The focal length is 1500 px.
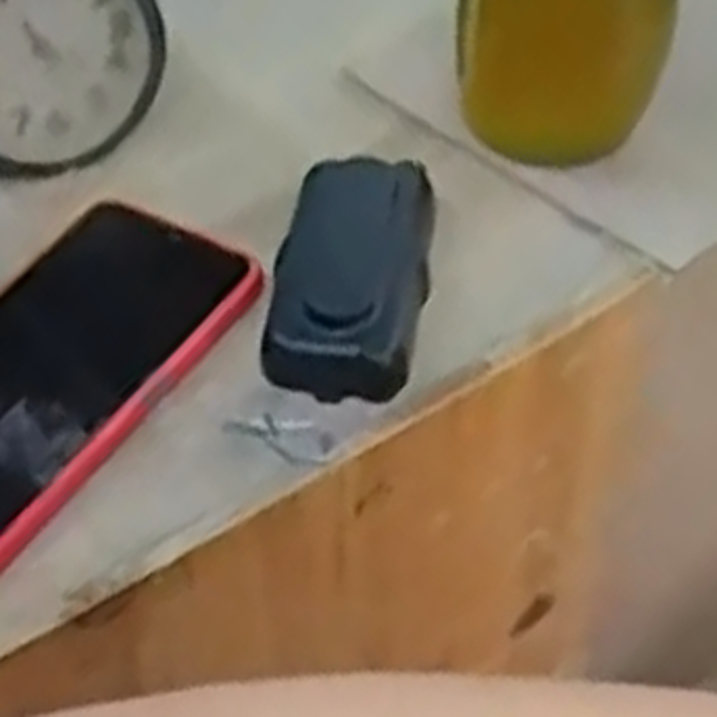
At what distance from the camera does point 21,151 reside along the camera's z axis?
58.9 cm

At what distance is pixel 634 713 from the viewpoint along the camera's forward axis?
0.938ft

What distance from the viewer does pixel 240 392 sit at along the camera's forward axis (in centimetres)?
51.4

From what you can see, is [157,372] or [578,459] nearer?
[157,372]

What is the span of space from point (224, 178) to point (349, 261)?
0.128 m

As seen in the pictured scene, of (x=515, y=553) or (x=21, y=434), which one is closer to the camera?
(x=21, y=434)

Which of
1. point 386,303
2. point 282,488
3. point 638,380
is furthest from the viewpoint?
point 638,380

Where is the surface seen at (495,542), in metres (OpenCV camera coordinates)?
(0.051, 0.070, 0.566)

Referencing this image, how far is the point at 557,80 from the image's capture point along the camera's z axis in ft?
1.827

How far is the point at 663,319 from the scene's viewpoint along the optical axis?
21.80 inches

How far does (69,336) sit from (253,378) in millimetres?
65

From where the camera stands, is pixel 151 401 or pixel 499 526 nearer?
pixel 151 401

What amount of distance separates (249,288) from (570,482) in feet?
0.478

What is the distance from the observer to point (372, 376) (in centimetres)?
50.8

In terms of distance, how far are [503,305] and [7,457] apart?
183 millimetres

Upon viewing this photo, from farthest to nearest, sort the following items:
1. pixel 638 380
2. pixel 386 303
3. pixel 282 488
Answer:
pixel 638 380
pixel 386 303
pixel 282 488

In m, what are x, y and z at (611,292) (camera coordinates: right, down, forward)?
(0.086, -0.022, 0.525)

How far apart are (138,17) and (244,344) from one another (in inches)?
5.33

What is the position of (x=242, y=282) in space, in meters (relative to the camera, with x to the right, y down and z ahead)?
(-0.041, -0.027, 0.533)

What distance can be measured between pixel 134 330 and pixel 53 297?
1.32 inches

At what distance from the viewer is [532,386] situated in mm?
520

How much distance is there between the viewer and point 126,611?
0.448m

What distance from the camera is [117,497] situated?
0.487 meters
